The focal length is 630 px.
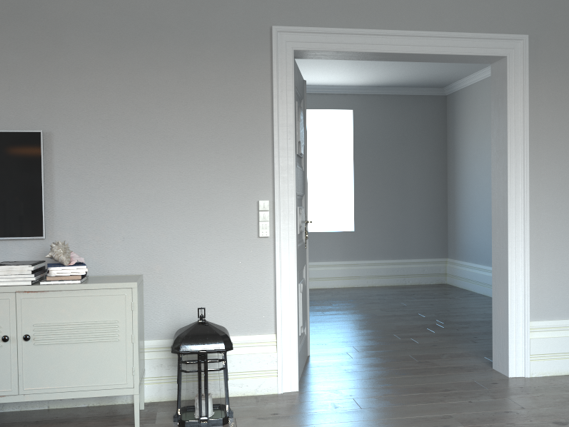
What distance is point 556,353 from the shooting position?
160 inches

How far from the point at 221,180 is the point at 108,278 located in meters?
0.86

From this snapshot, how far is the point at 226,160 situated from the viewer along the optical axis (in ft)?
12.4

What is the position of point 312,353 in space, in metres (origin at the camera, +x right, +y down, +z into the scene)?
(0.21, 1.07, 4.83)

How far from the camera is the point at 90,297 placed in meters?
3.18

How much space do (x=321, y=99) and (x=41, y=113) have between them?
5.41m

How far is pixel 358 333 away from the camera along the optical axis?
555cm

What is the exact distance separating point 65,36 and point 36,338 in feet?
5.55

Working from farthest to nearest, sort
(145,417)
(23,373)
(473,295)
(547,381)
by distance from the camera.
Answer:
(473,295), (547,381), (145,417), (23,373)

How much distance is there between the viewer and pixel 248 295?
12.5ft

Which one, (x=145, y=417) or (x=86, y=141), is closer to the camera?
(x=145, y=417)

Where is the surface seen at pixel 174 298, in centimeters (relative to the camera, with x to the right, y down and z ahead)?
(-65, 50, 375)

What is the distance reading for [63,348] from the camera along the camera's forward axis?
3.16 meters

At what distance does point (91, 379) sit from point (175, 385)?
0.65 metres

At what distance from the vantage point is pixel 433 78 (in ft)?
26.7

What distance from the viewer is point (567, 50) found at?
13.4 feet

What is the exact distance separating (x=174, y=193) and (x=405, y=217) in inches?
219

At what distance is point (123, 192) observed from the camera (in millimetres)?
3702

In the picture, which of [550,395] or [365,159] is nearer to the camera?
[550,395]

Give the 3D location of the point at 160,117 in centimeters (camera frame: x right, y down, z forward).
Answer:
(-72, -56, 373)

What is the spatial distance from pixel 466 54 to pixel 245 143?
1514 mm

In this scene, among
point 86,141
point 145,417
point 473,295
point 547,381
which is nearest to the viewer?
point 145,417
